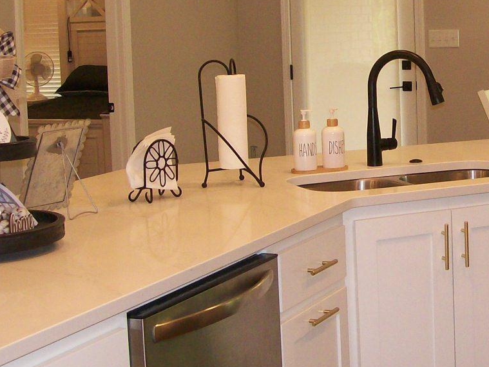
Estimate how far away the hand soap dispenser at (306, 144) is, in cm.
348.1
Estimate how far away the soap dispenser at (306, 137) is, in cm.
348.1
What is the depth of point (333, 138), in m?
3.482
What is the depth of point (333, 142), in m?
3.482
